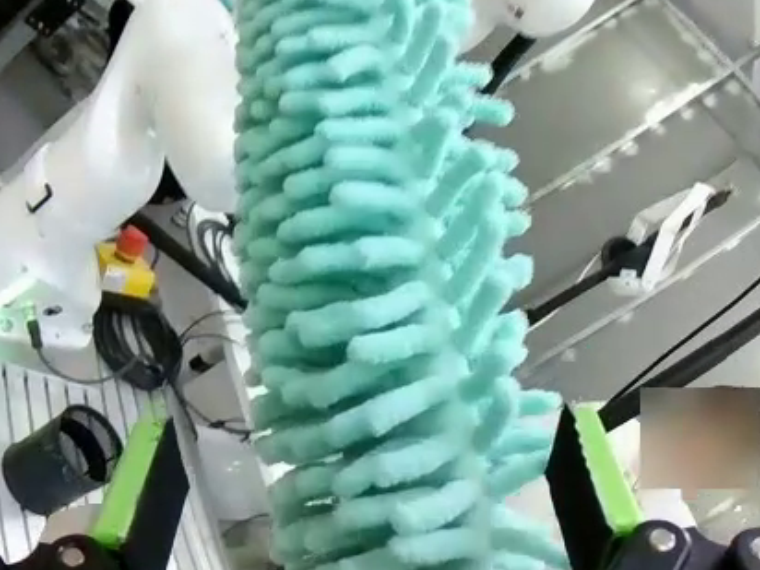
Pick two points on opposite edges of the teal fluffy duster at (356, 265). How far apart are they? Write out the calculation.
Real size ~ 6.8 cm
Endpoints: (241, 277), (502, 251)
Size in the image = sqrt((502 - 241)**2 + (277 - 251)**2) = 262 px
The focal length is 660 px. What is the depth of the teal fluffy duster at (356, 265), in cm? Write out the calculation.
Distance from the camera = focal length * real size / size in the image = 660 * 6.8 / 262 = 17.1 cm
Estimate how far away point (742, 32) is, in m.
2.194
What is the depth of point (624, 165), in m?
2.396
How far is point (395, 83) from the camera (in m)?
0.174
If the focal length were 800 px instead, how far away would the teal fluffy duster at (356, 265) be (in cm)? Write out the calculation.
Distance from the camera = focal length * real size / size in the image = 800 * 6.8 / 262 = 20.8 cm
